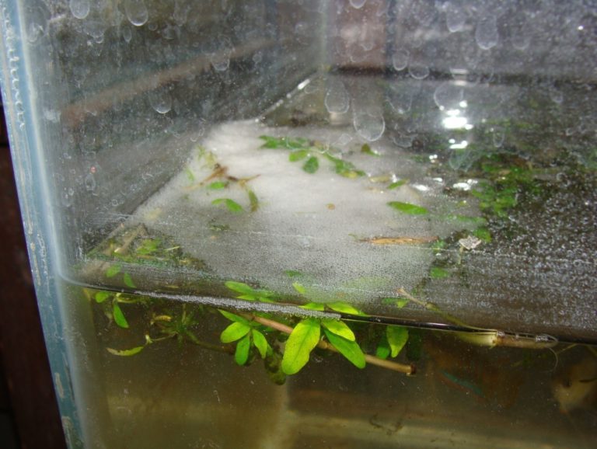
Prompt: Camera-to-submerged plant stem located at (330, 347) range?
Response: Approx. 24.3 centimetres

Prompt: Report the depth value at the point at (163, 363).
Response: Approx. 25.9 centimetres

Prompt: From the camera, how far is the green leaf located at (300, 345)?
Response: Approx. 23.8 centimetres

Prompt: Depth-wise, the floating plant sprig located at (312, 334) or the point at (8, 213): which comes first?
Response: The floating plant sprig located at (312, 334)

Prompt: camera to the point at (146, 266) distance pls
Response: Approx. 25.8 centimetres

